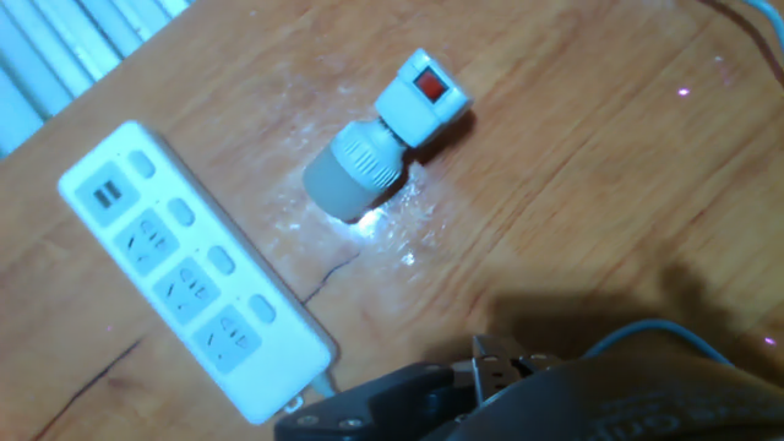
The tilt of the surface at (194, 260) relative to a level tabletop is 2°.
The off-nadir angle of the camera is 3°.
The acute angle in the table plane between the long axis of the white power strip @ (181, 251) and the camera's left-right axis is 50°.
